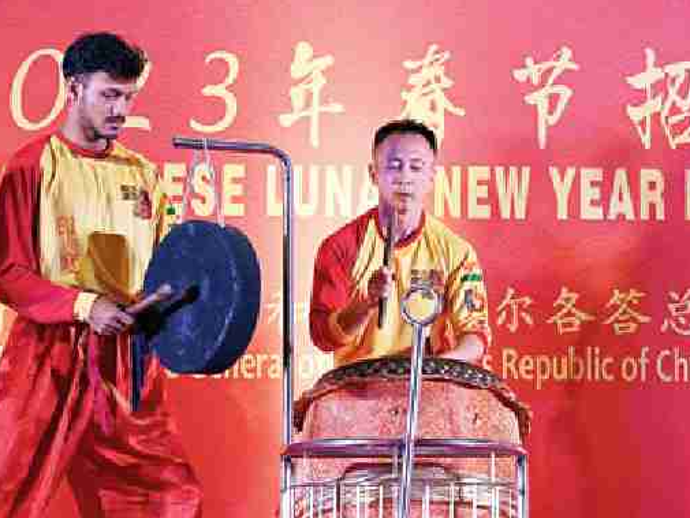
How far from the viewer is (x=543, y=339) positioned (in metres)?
6.91

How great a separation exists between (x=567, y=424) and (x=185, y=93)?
6.05 ft

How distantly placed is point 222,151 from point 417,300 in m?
2.16

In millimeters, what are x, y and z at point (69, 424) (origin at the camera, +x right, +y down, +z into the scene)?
(-864, 519, 6023)

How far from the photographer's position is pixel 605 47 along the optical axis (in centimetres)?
705

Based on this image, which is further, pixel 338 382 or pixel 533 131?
pixel 533 131

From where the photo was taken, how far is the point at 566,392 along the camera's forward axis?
22.6 ft

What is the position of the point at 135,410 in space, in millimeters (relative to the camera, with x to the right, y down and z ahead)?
(-666, 484, 6118)

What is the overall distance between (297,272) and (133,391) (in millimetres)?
1059

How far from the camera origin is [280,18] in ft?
23.1

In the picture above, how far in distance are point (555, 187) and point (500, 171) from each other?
0.69 ft

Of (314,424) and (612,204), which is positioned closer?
(314,424)

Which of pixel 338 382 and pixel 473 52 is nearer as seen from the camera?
pixel 338 382

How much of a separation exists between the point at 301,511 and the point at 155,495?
96 cm

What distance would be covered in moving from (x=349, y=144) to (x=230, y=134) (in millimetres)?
434

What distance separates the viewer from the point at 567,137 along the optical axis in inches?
276

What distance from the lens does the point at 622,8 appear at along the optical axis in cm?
707

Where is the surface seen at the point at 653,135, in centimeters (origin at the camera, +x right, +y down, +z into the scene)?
(114, -46, 701)

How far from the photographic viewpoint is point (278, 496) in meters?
6.75

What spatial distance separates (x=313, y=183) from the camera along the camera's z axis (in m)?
6.97

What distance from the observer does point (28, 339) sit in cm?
611
